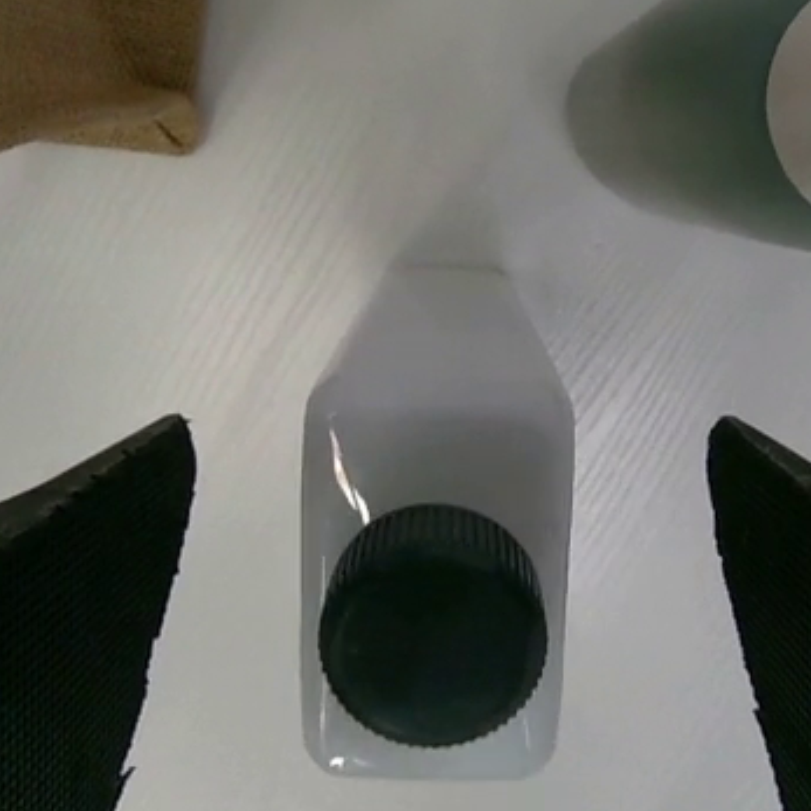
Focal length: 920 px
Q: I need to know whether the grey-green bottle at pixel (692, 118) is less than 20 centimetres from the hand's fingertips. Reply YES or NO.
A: YES
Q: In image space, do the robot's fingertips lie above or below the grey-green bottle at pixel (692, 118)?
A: Below.
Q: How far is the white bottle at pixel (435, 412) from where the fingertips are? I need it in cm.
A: Roughly 0.3 centimetres.
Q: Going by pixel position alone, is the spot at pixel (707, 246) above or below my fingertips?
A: Above.
